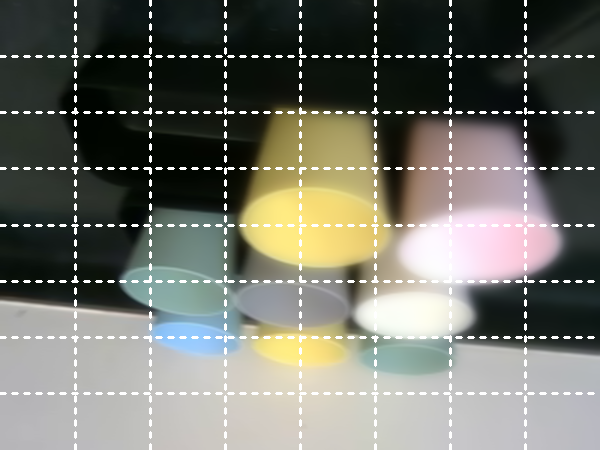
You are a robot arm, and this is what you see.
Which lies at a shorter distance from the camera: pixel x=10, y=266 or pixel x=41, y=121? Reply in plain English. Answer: Pixel x=41, y=121.
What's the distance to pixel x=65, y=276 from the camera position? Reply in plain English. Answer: Roughly 0.501 m.
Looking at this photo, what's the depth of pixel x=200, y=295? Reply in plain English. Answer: I'd say 0.367 m.
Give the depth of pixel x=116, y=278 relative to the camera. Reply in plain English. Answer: Approximately 0.499 m.
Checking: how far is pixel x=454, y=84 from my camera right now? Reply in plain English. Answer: 0.269 m or so.
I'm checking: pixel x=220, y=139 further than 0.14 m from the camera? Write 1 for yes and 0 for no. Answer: 1
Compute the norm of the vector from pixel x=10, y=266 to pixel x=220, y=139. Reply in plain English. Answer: Best guess: 0.311 m.
